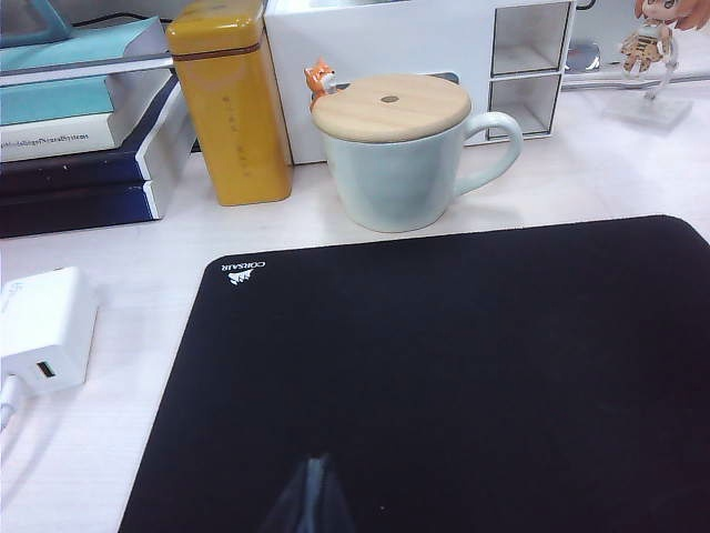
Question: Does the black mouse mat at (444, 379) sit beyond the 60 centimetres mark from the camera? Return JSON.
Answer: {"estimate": false}

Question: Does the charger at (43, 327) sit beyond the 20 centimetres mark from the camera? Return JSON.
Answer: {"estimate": true}

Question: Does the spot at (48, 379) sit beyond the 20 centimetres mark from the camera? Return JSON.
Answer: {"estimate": true}

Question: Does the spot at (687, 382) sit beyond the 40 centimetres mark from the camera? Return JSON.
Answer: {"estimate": false}

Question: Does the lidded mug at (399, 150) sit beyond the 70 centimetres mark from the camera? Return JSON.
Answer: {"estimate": false}

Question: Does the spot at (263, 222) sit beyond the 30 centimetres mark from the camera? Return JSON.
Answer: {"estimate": true}

